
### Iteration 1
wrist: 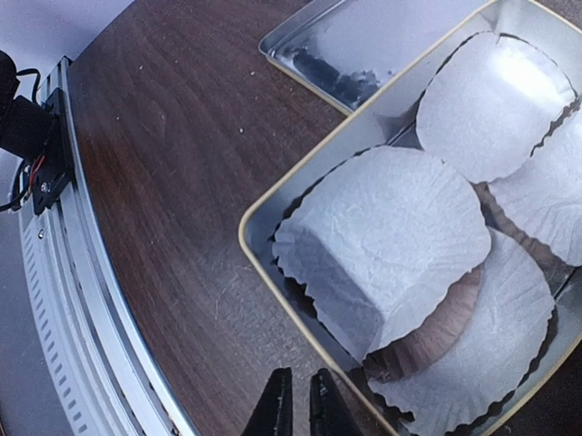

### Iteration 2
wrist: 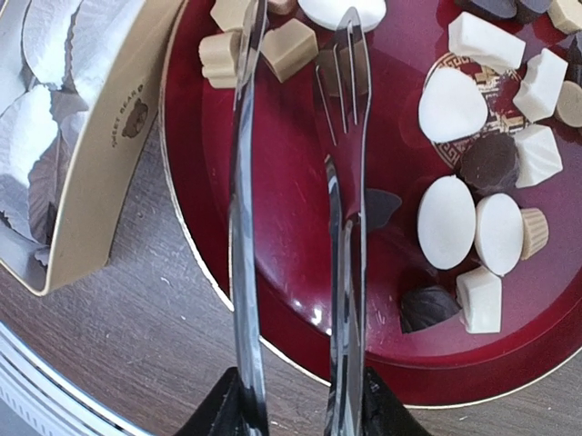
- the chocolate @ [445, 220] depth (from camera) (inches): 4.8
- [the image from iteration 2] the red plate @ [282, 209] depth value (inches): 5.6
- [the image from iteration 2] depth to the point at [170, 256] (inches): 6.0
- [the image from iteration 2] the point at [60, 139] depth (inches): 5.1
